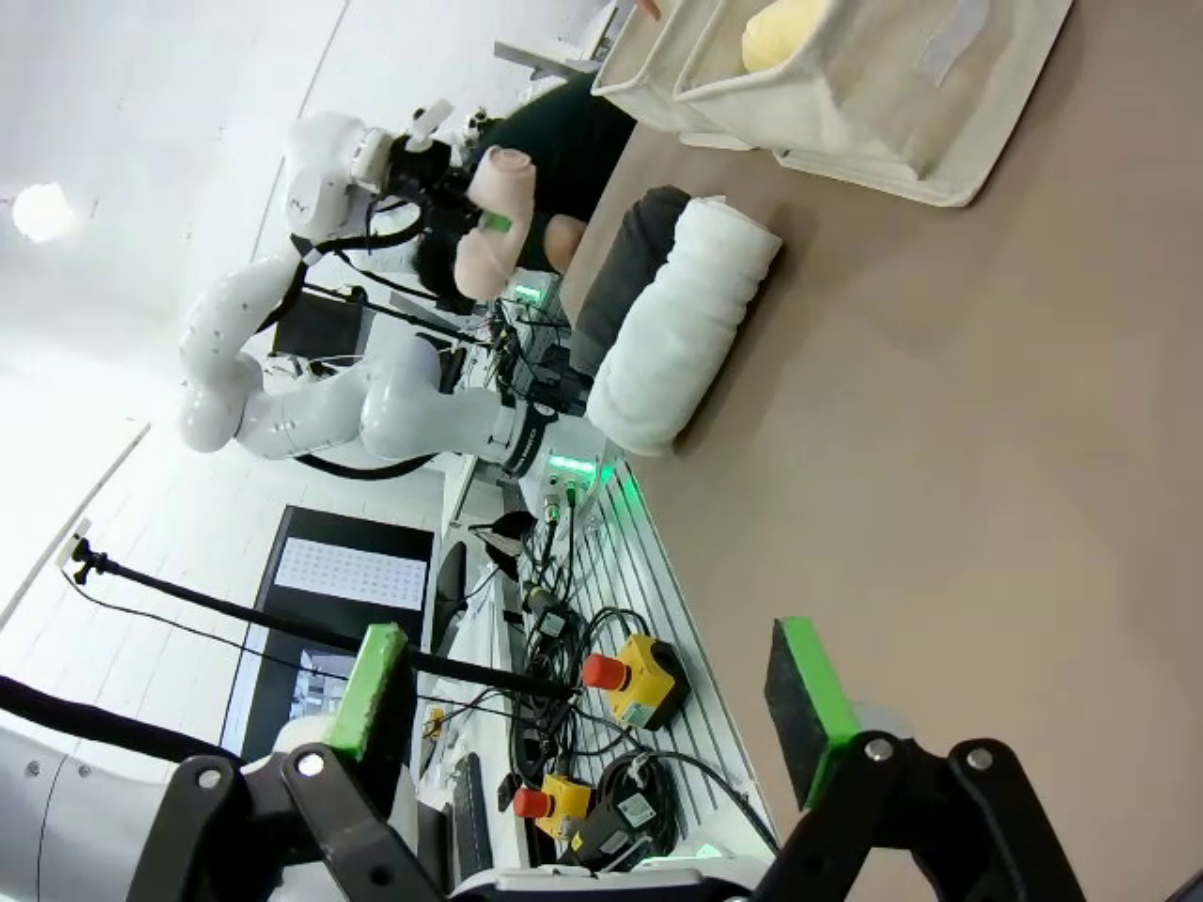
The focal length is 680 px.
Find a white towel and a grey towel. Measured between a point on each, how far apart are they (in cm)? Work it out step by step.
White towel: pixel (677, 318), depth ≈ 50.8 cm
Grey towel: pixel (621, 254), depth ≈ 68.0 cm
Offset across the image ≈ 11.3 cm
Depth offset = 68.0 − 50.8 = 17.2 cm
Total distance = √(offset across the image² + depth offset²) = √(11.3² + 17.2²) = 20.6 cm
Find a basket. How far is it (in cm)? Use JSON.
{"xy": [884, 132], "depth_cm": 30.4}
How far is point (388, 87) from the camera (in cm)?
380.2
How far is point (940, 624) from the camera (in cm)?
27.8
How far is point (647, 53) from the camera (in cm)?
76.0
